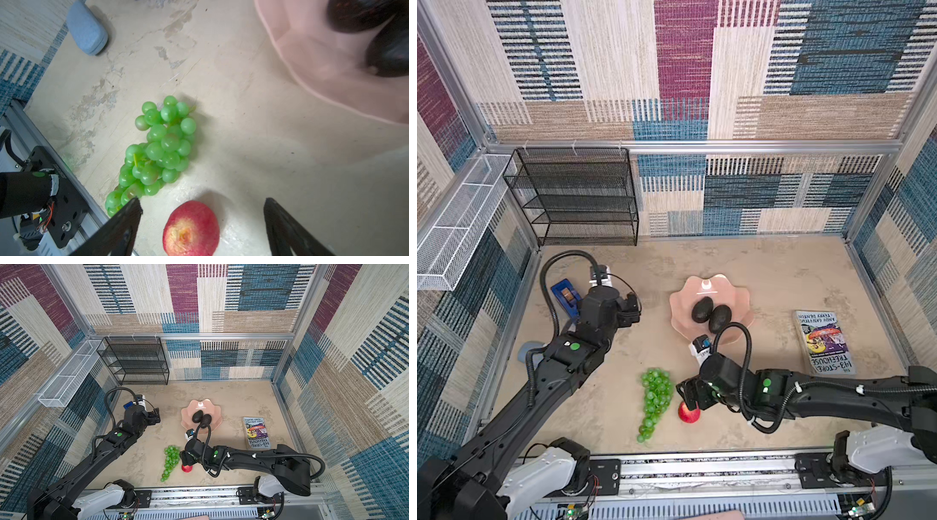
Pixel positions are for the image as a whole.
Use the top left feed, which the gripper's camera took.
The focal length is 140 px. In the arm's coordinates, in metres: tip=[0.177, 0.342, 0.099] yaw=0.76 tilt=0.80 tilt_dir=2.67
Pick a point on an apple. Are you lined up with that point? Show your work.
Apple: at (191, 228)
Spot straight below the gripper: (224, 190)
Offset right in the image ~ -0.024 m
Offset up in the image ~ -0.025 m
Image right, in the arm's axes = (cos(yaw), sin(yaw)) = (cos(0.76), sin(0.76)) = (0.725, 0.689)
Image up, in the arm's axes = (-sin(yaw), cos(yaw)) = (-0.689, 0.725)
Move = offset right * image right + offset up * image up = -0.024 * (0.725, 0.689) + (-0.025) * (-0.689, 0.725) = (0.000, -0.035) m
Goal = tip + move = (0.177, 0.342) + (0.000, -0.035) = (0.177, 0.307) m
Distance to move = sqrt(0.000**2 + (-0.035)**2) = 0.035 m
Lined up (within 0.02 m)? 0.035 >= 0.02, so no
